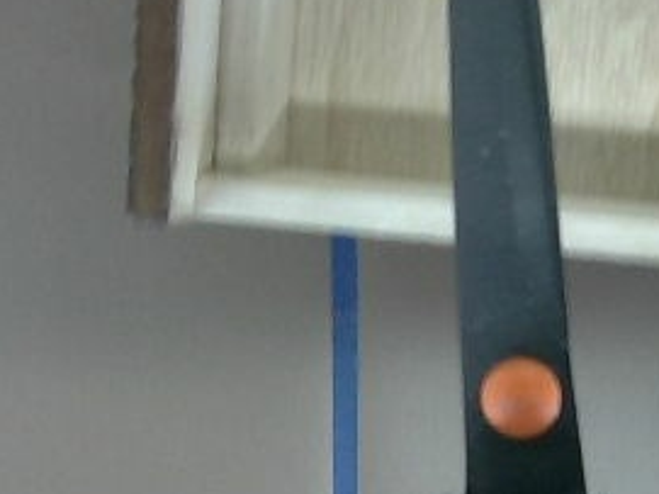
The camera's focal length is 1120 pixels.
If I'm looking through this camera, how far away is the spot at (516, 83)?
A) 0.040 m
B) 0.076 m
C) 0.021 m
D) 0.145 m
D)
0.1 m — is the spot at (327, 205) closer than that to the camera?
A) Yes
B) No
B)
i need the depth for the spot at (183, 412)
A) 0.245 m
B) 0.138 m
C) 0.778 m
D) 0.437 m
D)
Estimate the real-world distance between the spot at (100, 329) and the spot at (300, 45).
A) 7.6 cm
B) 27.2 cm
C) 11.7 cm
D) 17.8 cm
D)
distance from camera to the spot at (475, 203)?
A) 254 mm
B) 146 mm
B)
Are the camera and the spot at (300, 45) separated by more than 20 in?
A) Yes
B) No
B)
